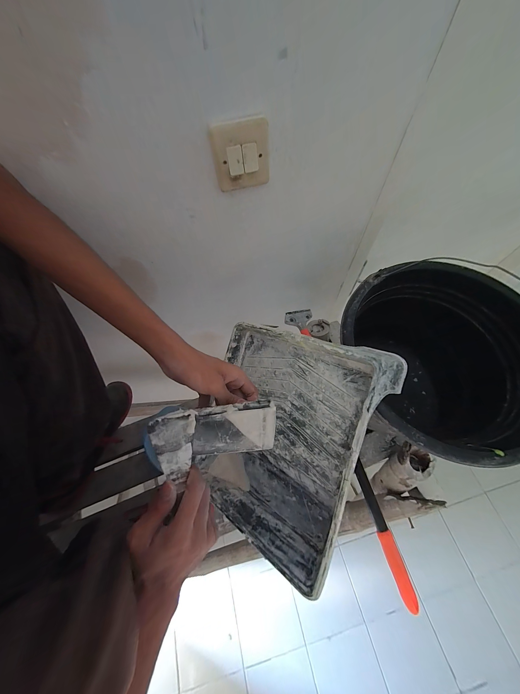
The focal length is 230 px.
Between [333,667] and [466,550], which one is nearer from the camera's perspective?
[333,667]

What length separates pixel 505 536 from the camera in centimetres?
121.7

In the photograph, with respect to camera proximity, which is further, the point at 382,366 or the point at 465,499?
the point at 465,499

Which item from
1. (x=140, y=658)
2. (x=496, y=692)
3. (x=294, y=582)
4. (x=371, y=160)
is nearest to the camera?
(x=140, y=658)

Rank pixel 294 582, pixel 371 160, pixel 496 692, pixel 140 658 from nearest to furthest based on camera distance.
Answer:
pixel 140 658 → pixel 294 582 → pixel 371 160 → pixel 496 692

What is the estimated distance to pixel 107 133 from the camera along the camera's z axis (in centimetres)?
27.0

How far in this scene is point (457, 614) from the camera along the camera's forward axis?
1.029 meters

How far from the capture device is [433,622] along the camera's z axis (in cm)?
104.4

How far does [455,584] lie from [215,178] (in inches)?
73.78

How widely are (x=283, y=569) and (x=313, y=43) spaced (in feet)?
2.172

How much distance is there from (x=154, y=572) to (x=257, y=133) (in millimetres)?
531

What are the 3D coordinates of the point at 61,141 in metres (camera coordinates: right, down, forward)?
(-0.242, -0.251, 0.275)

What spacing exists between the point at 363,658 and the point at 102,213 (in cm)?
189.7

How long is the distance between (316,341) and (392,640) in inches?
64.11

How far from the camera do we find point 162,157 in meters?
0.295

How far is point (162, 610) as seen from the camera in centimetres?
24.6

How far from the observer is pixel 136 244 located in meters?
0.397

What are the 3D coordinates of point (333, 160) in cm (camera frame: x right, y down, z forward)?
(12.6, -31.8, 38.4)

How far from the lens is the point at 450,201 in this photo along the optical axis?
0.547 meters

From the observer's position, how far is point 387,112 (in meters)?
0.340

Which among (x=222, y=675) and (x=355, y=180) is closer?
(x=355, y=180)

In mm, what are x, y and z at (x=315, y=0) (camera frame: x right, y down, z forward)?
(52, -324, 211)

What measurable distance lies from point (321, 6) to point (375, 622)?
6.227 feet
